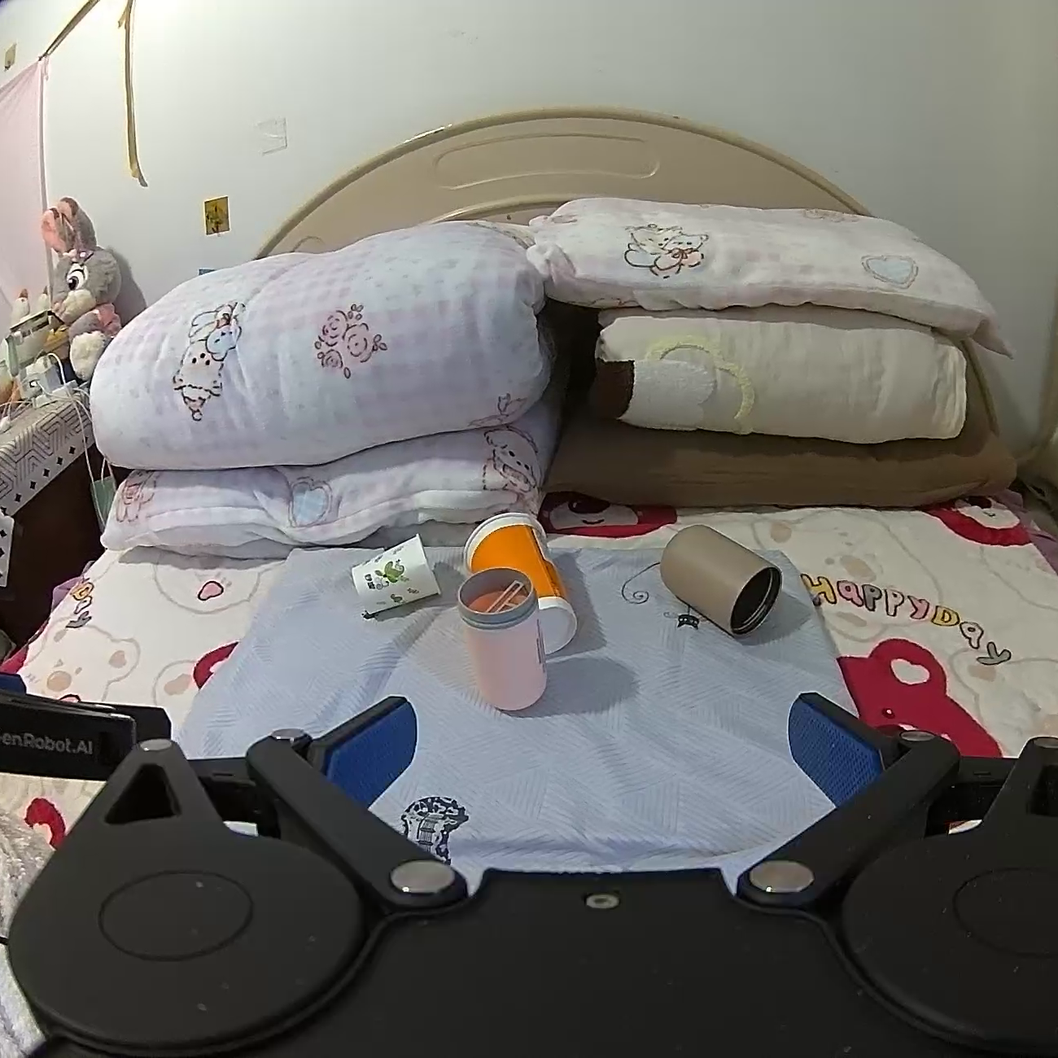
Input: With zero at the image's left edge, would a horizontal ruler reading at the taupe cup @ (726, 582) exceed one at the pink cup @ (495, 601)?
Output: Yes
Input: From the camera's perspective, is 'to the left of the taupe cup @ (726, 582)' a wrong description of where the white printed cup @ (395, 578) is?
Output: No
